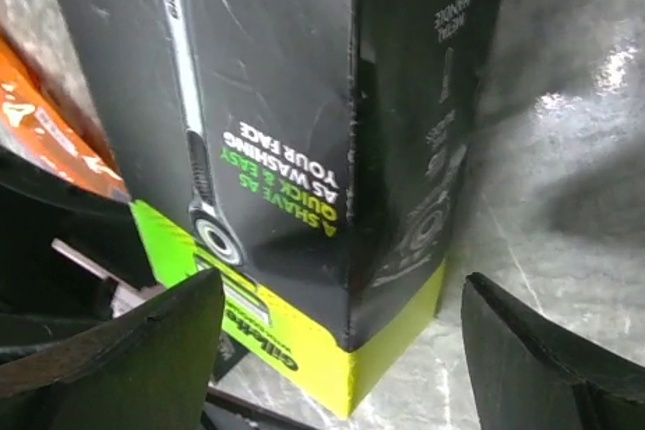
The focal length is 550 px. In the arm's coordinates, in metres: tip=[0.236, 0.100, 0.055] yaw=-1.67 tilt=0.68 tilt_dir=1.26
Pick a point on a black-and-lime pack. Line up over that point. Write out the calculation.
Black-and-lime pack: pixel (281, 38)
Where the gripper would land: (338, 284)
Offset right in the picture ~ -0.002 m
Offset up in the picture ~ 0.072 m
Picture right, in the arm's axes = (cos(yaw), sin(yaw)) = (cos(-1.67), sin(-1.67)) = (-0.099, -0.995)
Picture up, in the arm's axes = (-sin(yaw), cos(yaw)) = (0.995, -0.099)
Move = offset right * picture right + offset up * picture up = -0.002 * (-0.099, -0.995) + 0.072 * (0.995, -0.099) = (0.072, -0.005) m
Goal = tip + move = (0.236, 0.100) + (0.072, -0.005) = (0.308, 0.095) m
Length of the move = sqrt(0.072**2 + (-0.005)**2) = 0.072 m
Lined up before the move (within 0.02 m)? 0.072 >= 0.02, so no
